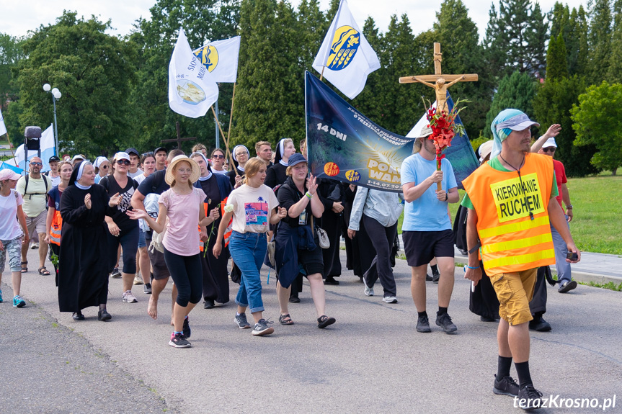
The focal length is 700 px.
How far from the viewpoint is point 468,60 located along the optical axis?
63094mm

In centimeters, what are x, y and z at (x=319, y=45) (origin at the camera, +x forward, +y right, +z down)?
(4897, 60, -1132)

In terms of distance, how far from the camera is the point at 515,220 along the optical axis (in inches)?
184

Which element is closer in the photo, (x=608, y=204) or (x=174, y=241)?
(x=174, y=241)

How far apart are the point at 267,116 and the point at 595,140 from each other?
21174 mm

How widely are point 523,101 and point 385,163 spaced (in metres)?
50.4

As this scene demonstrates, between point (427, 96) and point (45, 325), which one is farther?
point (427, 96)

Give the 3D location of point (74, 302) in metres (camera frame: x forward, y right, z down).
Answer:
(7.95, -2.68, 1.09)

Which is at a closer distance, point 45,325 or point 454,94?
point 45,325

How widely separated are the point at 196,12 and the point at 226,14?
8.93ft

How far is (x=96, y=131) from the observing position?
161 ft

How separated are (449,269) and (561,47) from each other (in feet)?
156

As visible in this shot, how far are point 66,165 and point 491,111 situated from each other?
50.4 metres

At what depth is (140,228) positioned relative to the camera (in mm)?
10609

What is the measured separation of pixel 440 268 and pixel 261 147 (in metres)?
3.86

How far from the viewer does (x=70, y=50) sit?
49250mm

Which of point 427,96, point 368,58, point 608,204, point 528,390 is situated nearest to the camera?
point 528,390

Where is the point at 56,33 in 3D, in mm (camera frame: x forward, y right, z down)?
(49500, -17957, -12260)

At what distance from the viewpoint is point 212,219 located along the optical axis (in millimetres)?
7328

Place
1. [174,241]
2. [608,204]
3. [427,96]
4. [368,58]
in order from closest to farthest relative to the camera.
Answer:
[174,241] → [368,58] → [608,204] → [427,96]

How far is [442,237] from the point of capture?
6.70 metres

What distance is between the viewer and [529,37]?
6462cm

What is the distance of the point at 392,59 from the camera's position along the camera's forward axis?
5403 centimetres
